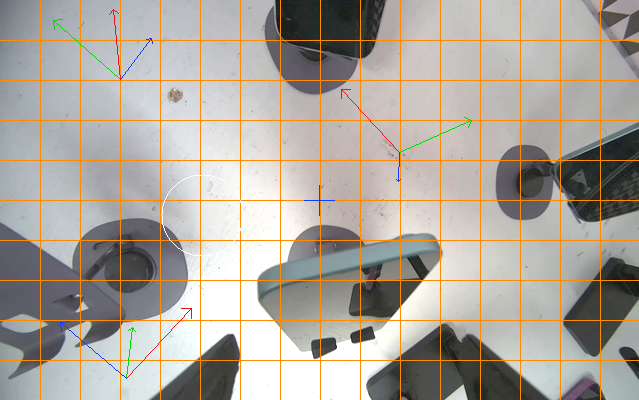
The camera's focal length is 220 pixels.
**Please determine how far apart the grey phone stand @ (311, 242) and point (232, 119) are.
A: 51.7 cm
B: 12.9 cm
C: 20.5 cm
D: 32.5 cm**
B

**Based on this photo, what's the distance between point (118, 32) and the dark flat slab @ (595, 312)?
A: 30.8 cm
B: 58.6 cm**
B

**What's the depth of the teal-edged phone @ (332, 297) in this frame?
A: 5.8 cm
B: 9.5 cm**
B

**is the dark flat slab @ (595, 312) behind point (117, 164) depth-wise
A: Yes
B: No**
A

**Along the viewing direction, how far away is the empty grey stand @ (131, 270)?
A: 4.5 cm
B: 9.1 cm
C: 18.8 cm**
C

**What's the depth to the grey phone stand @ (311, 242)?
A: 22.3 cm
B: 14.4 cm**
A

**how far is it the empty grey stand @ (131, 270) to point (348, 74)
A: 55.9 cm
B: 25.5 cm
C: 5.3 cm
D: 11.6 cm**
B

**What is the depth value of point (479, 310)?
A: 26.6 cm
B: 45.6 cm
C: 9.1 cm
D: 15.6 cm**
A

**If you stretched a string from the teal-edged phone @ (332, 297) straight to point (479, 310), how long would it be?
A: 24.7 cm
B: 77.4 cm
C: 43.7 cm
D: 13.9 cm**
A

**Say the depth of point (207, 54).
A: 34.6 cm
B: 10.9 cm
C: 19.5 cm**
C

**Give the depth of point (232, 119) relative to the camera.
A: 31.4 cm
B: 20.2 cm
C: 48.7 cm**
B

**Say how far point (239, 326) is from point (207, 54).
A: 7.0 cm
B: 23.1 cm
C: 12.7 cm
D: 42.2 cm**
B

